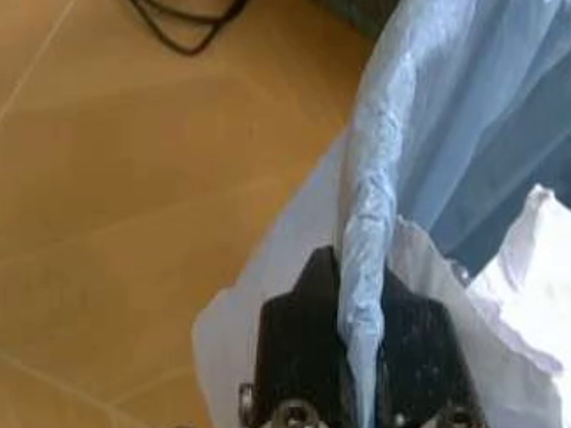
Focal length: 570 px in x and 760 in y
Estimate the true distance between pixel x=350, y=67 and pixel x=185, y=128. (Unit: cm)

From pixel x=350, y=67 to pixel x=185, y=128 it is 29.5 cm.

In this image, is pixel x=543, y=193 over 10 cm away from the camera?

Yes

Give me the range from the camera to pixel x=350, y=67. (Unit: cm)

Relative to the camera, pixel x=350, y=67 sits at a depth of 86.9 cm.

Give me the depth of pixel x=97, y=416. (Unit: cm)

The depth of pixel x=97, y=416 is 49.8 cm.

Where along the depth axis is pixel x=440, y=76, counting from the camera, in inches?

Pixel x=440, y=76 sits 4.8 in from the camera.

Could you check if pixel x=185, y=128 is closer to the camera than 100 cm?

Yes

